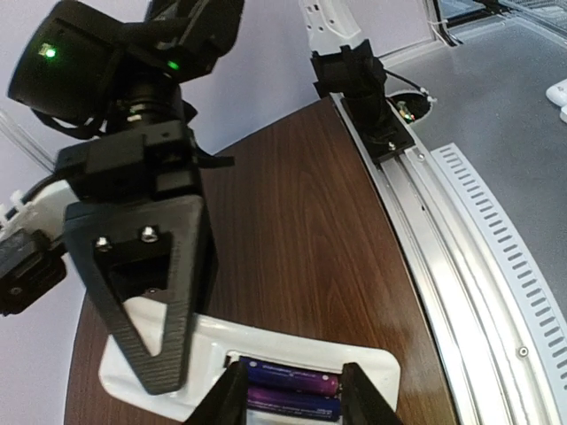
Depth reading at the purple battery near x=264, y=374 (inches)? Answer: Roughly 4.1 inches
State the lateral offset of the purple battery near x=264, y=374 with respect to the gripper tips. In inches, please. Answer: Left: 0.5 inches
